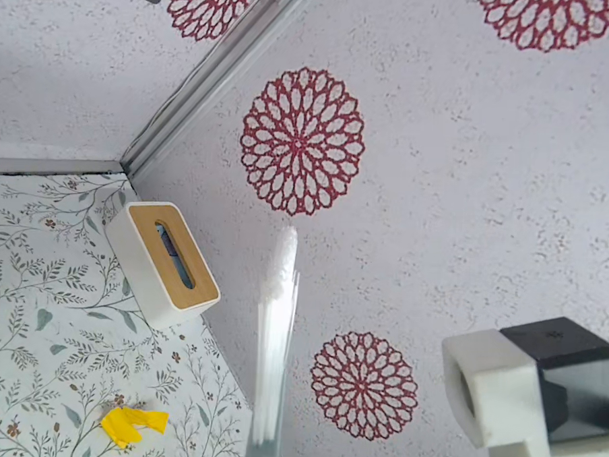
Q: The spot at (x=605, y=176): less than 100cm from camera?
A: Yes
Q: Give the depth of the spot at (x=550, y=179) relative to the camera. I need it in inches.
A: 24.2in
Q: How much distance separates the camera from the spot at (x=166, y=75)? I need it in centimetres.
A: 72.4cm
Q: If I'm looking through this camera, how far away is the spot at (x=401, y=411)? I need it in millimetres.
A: 714mm
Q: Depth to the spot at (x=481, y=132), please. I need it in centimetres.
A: 64.3cm
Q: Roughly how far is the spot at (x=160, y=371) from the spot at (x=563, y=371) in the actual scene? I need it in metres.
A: 0.564m
